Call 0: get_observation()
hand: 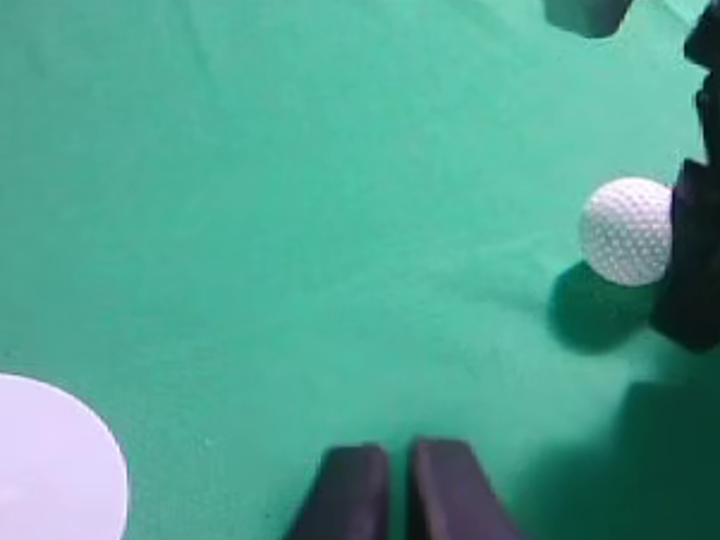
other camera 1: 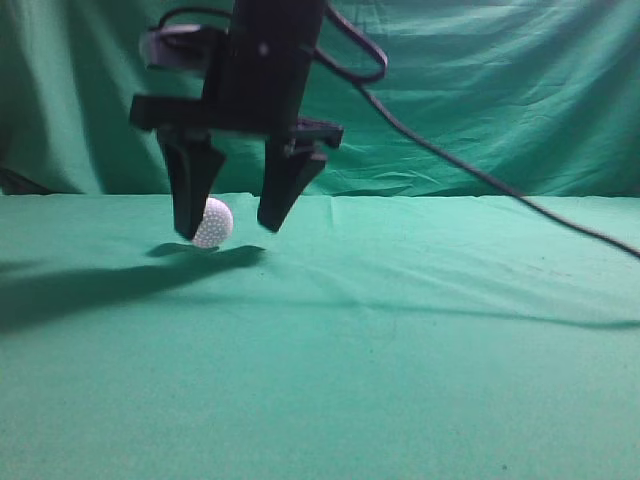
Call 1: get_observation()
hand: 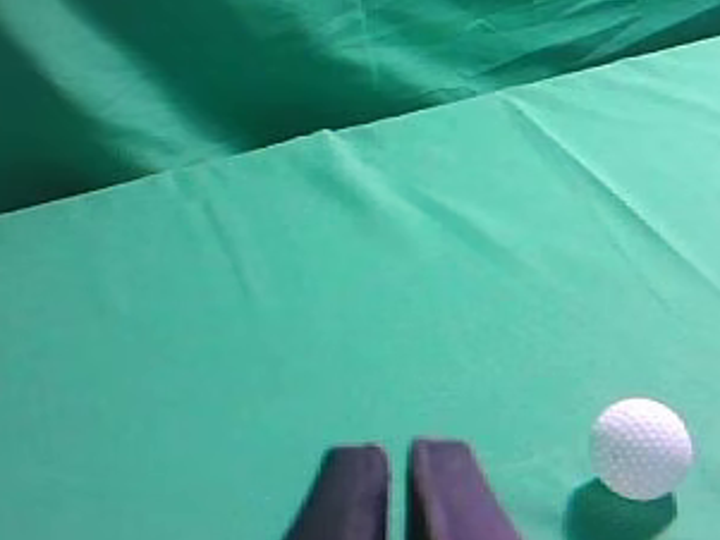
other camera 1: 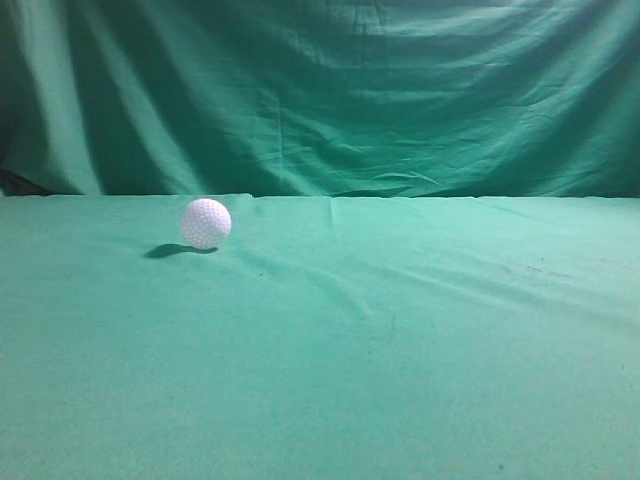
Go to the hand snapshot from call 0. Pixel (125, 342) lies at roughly 452 mm from the camera.
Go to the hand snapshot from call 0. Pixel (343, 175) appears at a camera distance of 509 mm.
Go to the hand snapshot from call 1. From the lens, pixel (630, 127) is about 764 mm away.
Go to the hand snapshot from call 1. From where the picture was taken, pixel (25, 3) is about 724 mm away.
